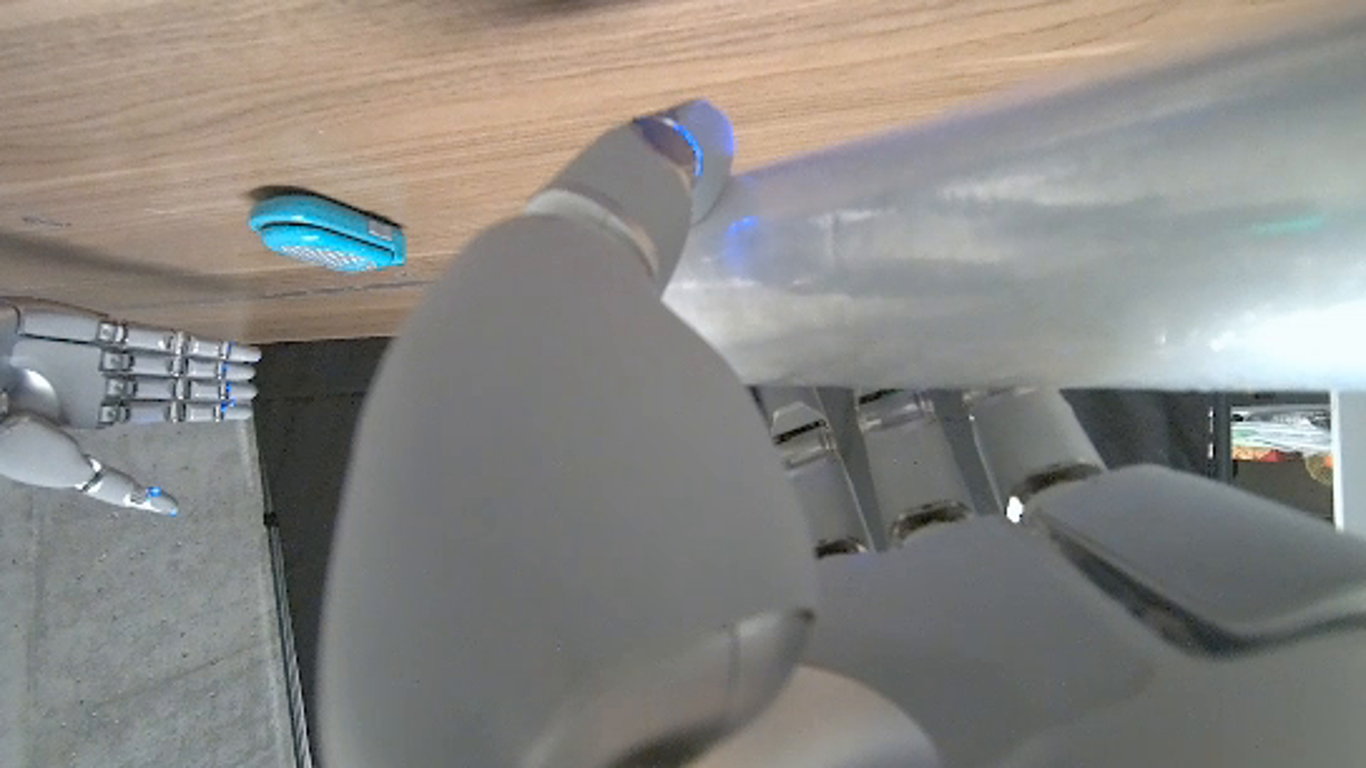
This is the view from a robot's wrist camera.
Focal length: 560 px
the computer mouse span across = 40 mm.
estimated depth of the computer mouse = 357 mm.
